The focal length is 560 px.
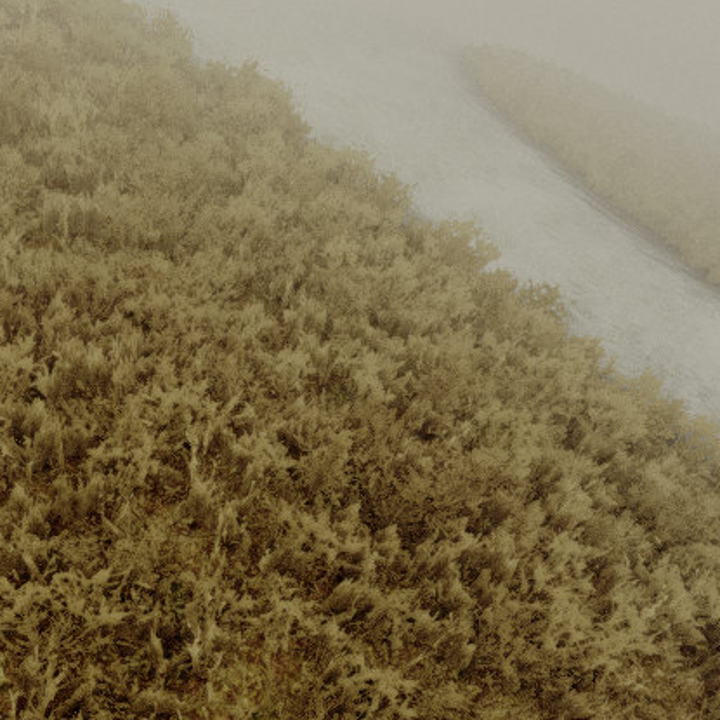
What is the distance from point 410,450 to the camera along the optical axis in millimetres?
4259

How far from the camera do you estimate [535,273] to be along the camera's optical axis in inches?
385

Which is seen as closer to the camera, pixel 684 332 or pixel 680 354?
pixel 680 354

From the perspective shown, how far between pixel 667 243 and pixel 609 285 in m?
4.60

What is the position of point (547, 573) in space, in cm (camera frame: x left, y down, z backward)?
(-134, 156, -402)

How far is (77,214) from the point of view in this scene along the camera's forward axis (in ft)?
17.0

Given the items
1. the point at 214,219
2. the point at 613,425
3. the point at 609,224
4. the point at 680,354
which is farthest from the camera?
the point at 609,224

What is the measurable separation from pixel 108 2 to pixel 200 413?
317 inches

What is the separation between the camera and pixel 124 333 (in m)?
4.11

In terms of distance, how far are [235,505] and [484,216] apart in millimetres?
8949

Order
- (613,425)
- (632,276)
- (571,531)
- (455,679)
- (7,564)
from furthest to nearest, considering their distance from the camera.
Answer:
(632,276) > (613,425) > (571,531) > (455,679) > (7,564)

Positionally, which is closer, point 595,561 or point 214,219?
point 595,561

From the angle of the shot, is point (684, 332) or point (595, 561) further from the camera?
point (684, 332)

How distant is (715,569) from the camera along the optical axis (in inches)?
199

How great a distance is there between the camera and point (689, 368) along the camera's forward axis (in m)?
9.45

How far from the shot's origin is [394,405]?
532cm

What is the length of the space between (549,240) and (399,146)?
11.8 feet

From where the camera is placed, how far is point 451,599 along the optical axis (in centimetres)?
376

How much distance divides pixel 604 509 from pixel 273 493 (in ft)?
10.4

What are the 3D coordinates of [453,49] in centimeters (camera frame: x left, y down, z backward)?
(-357, -1222, -2416)

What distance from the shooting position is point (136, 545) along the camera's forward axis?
278cm

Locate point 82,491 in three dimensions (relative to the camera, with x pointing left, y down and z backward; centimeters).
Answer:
(177, 84, -330)
